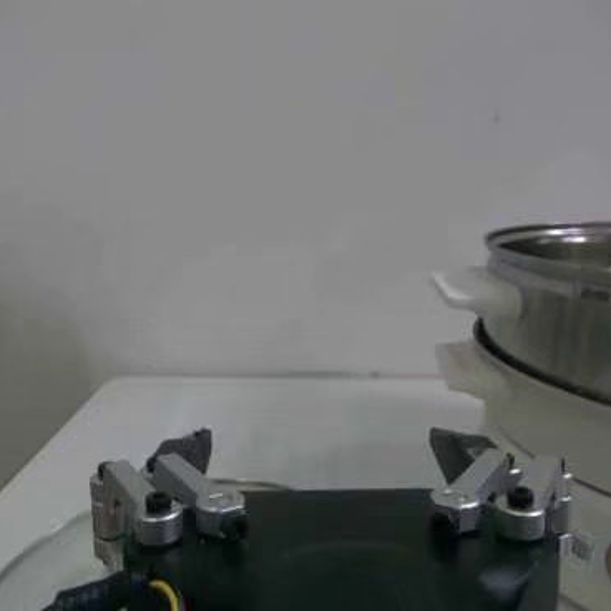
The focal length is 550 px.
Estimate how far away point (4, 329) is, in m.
0.735
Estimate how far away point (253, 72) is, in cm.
63.7
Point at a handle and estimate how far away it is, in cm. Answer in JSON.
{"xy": [475, 291], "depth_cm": 35.7}
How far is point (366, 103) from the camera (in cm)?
63.7
